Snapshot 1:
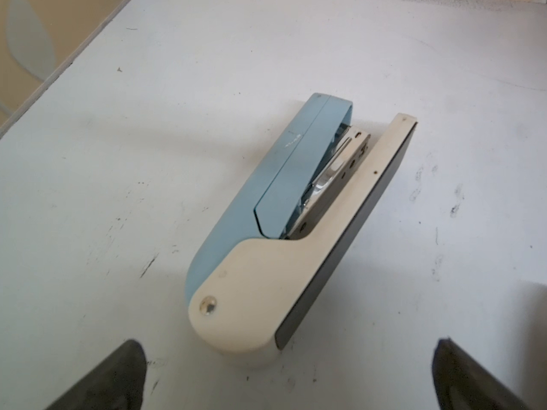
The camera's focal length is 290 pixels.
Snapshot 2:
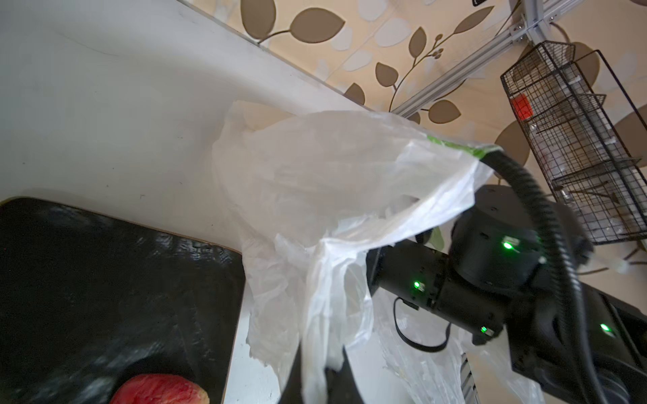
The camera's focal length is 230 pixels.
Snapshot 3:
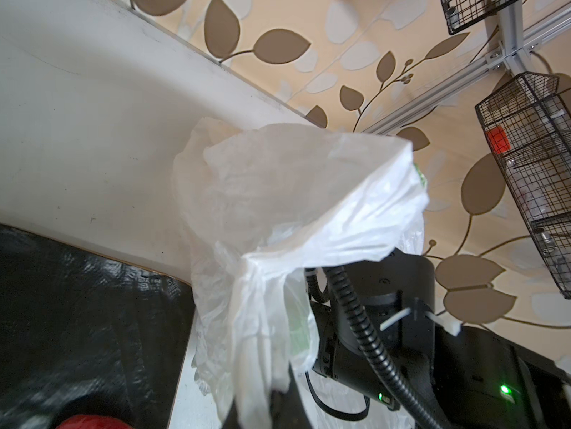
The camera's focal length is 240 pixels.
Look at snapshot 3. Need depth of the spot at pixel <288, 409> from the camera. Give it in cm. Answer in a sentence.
The distance between the lens and the spot at pixel <288, 409> is 6cm.
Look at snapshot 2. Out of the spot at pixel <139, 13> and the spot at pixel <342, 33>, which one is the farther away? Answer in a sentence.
Depth comparison of the spot at pixel <139, 13> and the spot at pixel <342, 33>: the farther is the spot at pixel <342, 33>.
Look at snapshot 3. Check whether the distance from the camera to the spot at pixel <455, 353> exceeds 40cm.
No
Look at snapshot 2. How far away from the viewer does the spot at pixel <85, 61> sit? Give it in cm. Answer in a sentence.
The camera sees the spot at pixel <85, 61> at a depth of 25cm.
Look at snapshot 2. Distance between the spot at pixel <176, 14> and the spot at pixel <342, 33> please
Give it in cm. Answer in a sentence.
A string stretched from the spot at pixel <176, 14> to the spot at pixel <342, 33> would measure 32cm.
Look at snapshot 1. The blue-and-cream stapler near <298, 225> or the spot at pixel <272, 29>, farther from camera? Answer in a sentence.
Between the blue-and-cream stapler near <298, 225> and the spot at pixel <272, 29>, the object deeper in the scene is the spot at pixel <272, 29>.
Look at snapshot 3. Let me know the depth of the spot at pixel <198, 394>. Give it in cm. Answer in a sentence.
From the lens, the spot at pixel <198, 394> is about 26cm away.
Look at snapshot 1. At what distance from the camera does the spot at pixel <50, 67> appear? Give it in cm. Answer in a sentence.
The spot at pixel <50, 67> appears at a camera distance of 32cm.
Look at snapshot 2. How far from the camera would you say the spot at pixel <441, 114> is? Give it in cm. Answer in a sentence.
The picture puts the spot at pixel <441, 114> at a depth of 72cm.
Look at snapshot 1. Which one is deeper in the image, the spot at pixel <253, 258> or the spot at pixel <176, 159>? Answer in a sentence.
Of the spot at pixel <176, 159> and the spot at pixel <253, 258>, the more distant from the viewpoint is the spot at pixel <176, 159>.
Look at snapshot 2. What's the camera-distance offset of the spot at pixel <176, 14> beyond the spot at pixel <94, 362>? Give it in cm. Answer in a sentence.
Depth-wise, the spot at pixel <176, 14> exceeds the spot at pixel <94, 362> by 17cm.
